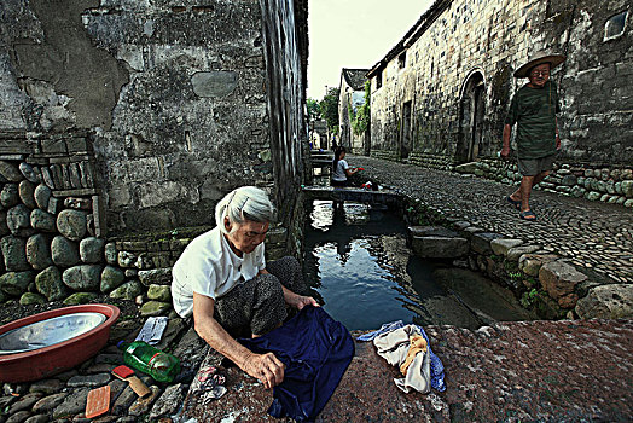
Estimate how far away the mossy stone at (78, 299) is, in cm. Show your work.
Opposite edges: (64, 299), (97, 297)
Actual size ≈ 34.7 cm
Size in the image = √((97 - 64)² + (299 - 297)²) = 33 px
Focal length ≈ 290 px
Distance = focal length · actual size / size in the image = 290 · 34.7 / 33 = 304.9 cm
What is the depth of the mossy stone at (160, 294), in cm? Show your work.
Opposite edges: (146, 293), (170, 293)
Actual size ≈ 25.9 cm
Size in the image = 170 - 146 = 24 px
Distance = focal length · actual size / size in the image = 290 · 25.9 / 24 = 313.0 cm
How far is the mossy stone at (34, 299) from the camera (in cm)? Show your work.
Opposite edges: (19, 301), (45, 299)
Actual size ≈ 27.7 cm
Size in the image = √((45 - 19)² + (301 - 299)²) = 26 px
Distance = focal length · actual size / size in the image = 290 · 27.7 / 26 = 309.0 cm
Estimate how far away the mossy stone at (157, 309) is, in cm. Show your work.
Opposite edges: (139, 309), (171, 307)
Actual size ≈ 33.4 cm
Size in the image = √((171 - 139)² + (309 - 307)²) = 32 px
Distance = focal length · actual size / size in the image = 290 · 33.4 / 32 = 302.7 cm
